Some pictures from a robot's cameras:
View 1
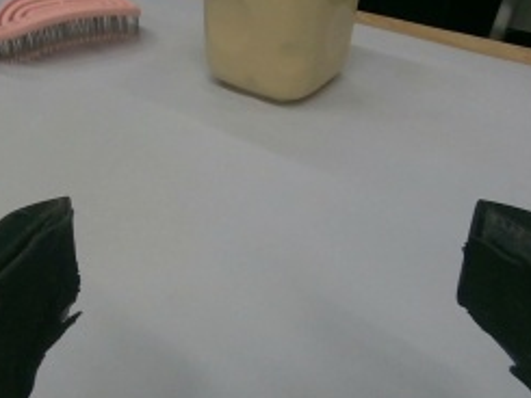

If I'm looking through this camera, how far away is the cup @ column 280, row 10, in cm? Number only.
27.1
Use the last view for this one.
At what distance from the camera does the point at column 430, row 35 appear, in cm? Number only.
47.4
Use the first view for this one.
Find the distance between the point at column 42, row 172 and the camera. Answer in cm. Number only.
24.4
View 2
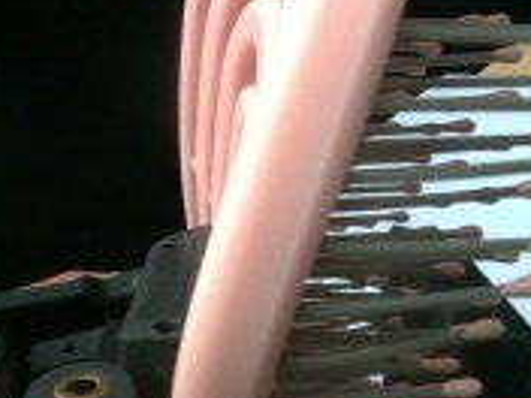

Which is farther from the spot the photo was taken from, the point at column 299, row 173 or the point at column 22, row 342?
point at column 22, row 342
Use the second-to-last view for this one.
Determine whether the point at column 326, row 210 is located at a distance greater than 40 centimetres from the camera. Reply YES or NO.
NO
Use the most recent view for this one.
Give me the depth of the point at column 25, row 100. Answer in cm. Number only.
106.3
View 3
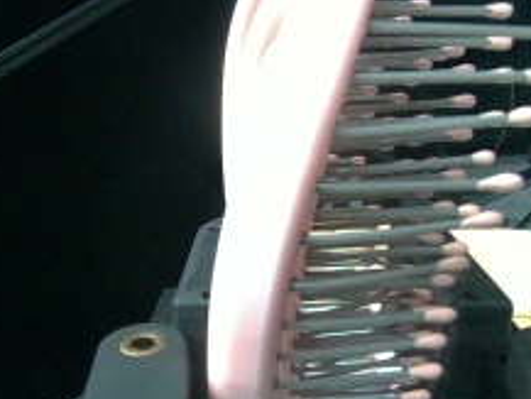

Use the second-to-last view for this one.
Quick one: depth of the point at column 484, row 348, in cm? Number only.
7.6
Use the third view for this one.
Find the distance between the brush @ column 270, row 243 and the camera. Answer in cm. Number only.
6.3
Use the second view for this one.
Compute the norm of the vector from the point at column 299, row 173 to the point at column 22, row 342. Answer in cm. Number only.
14.9
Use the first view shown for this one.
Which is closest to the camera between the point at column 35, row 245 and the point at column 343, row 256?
point at column 35, row 245
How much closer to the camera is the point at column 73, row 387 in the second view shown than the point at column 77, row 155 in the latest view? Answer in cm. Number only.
108.6
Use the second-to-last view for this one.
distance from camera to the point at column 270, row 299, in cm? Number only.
6.1
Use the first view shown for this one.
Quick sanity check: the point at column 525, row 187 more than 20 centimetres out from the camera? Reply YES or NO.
YES
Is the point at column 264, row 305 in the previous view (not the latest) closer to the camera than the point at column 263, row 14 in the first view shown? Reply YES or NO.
YES
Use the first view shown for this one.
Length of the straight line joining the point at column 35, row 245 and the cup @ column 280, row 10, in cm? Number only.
23.3
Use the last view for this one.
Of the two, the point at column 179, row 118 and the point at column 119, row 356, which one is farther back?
point at column 179, row 118
